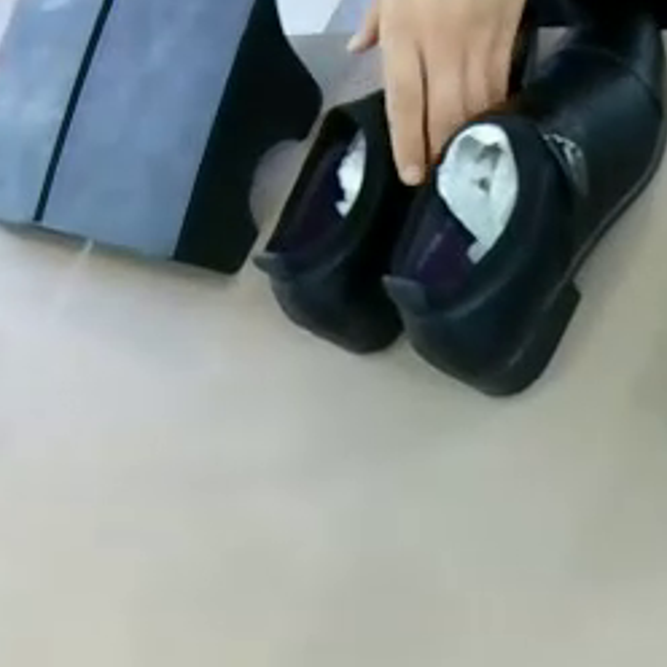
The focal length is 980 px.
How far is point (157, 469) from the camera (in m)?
0.672
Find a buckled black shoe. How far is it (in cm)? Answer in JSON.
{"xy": [533, 178], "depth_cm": 48.6}
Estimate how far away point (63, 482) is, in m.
0.728
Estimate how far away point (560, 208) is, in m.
0.495
